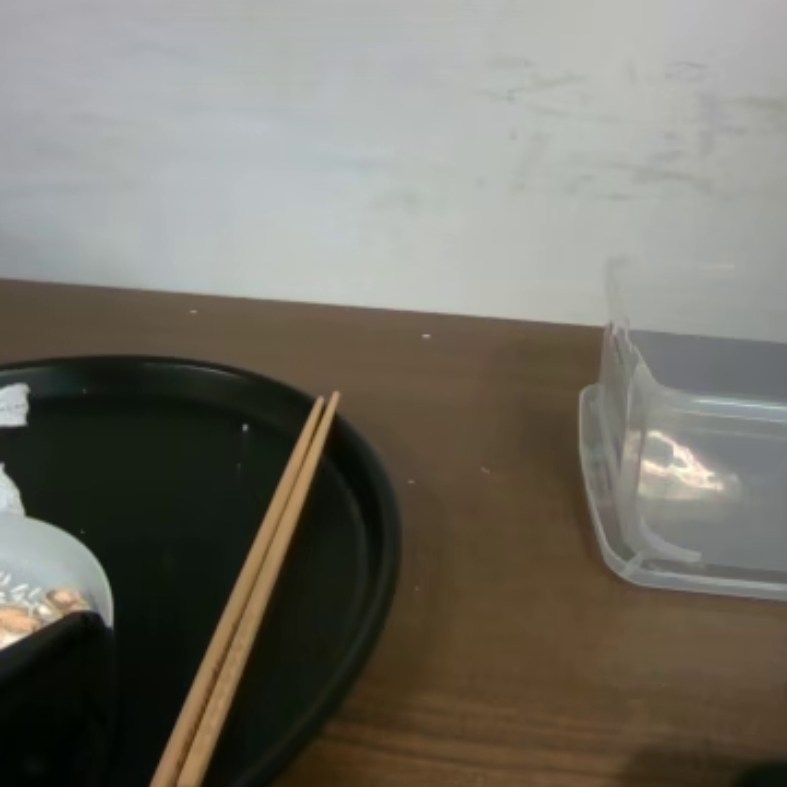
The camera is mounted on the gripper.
Question: How far to the side of the end effector does the wooden chopstick @ (189,722) lie? A rough figure will do. Spell it out.
Answer: Left: ten centimetres.

Question: Sideways adjustment for the round black tray @ (151,449)? A rough figure will do. Spell it out.
Answer: Left: eighteen centimetres.

Question: Along the gripper's pointing direction, would the round black tray @ (151,449) lie beyond a 50 centimetres advance?
Answer: Nope.

Question: Along the approach axis only, how far from the fingertips to the wooden chopstick @ (189,722)? A rough figure will do. Spell it out.
Answer: Eleven centimetres.

